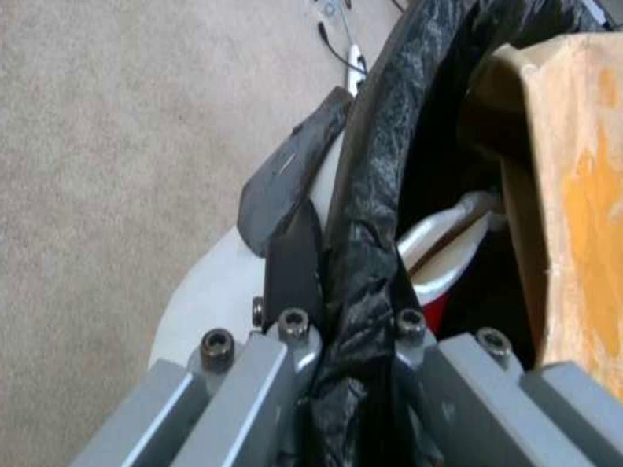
Which of the two, pixel (38,439) or the black liner at (402,107), is further from the camera? Answer in a sentence.
Answer: Pixel (38,439) is the farther one.
Pixel (601,281) is how far from the camera? In cm, please. Answer in a sentence.
Answer: Its depth is about 14.0 cm.
Pixel (79,173) vs pixel (447,54): is the first one farther from the camera? True or false?
Answer: true
Tell me the distance from the viewpoint to pixel (338,423). In cm, please. Tell me briefly.
Answer: Depth: 8.9 cm.
Camera distance of pixel (416,378)? In cm, please. Tell me briefly.
Answer: 8.7 cm from the camera.
Could you tell me how far apart the black liner at (402,107) and pixel (79,173) really are? In cm, please. Tell me briefly.
Answer: About 53.0 cm, straight-line.
